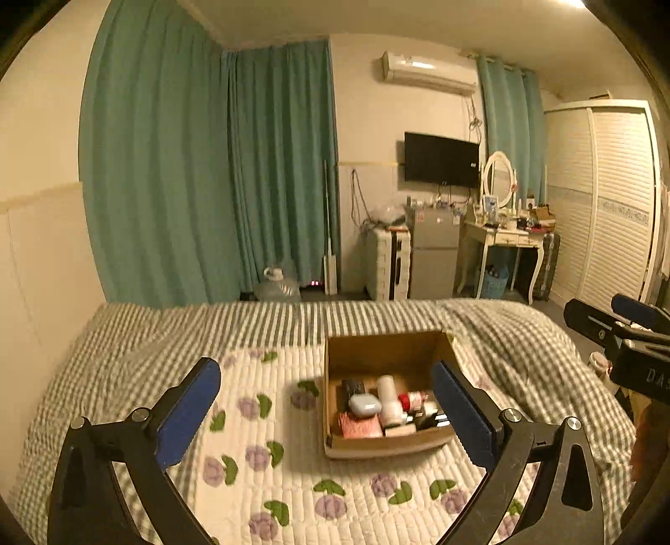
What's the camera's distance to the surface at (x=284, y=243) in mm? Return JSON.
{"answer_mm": 2259}

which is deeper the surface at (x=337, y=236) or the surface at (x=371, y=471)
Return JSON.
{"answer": "surface at (x=337, y=236)"}

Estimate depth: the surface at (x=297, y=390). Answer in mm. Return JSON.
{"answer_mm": 455}

